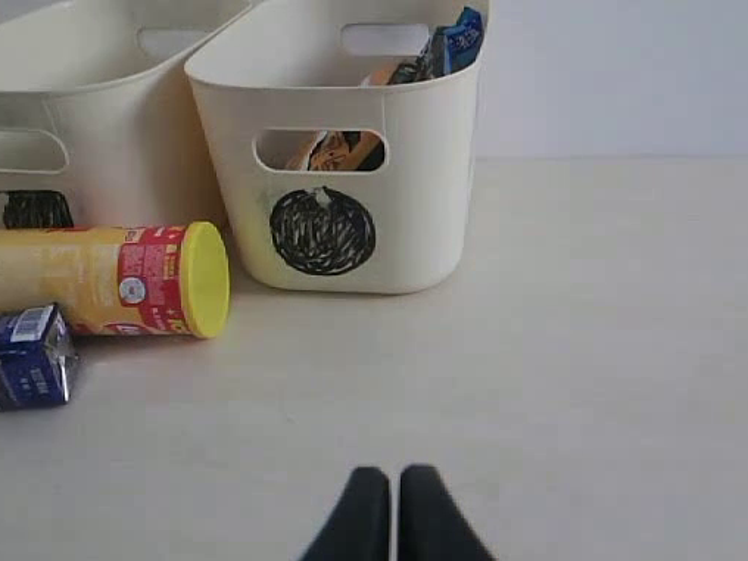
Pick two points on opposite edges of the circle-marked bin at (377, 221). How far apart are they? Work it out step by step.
Real size ≈ 16.1 cm
Edges: (209, 147), (471, 147)
Size in pixels = 471 - 209 = 262 px
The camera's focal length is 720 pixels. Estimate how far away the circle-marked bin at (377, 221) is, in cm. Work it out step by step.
Distance = focal length * real size / size in pixels = 720 * 16.1 / 262 = 44.2 cm
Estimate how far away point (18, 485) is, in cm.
36.4
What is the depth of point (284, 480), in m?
0.358
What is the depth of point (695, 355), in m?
0.421
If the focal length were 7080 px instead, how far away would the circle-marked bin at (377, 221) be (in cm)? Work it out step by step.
Distance = focal length * real size / size in pixels = 7080 * 16.1 / 262 = 435.1 cm
